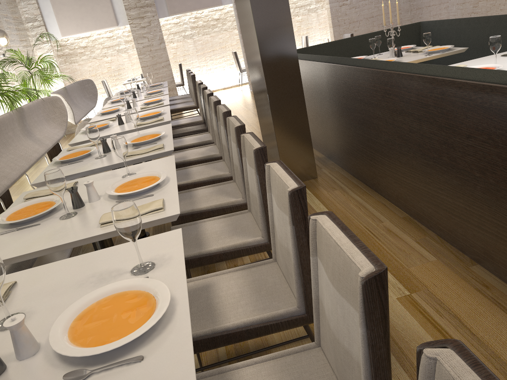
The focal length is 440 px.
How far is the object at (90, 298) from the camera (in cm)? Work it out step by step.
Endpoints: (51, 346), (168, 288)
True span ≈ 35.1 cm
Apparent span = sqrt((168 - 51)^2 + (346 - 288)^2) = 131 px
Depth = focal length * true span / apparent span = 440 * 35.1 / 131 = 117.9 cm
